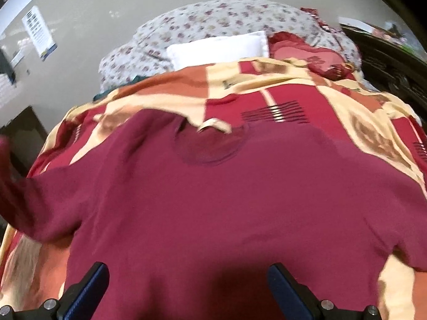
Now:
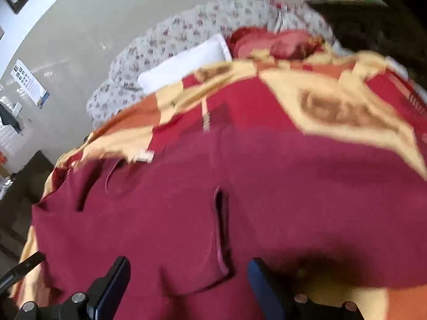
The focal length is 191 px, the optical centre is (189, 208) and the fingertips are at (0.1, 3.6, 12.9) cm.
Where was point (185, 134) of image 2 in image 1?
[251, 116]
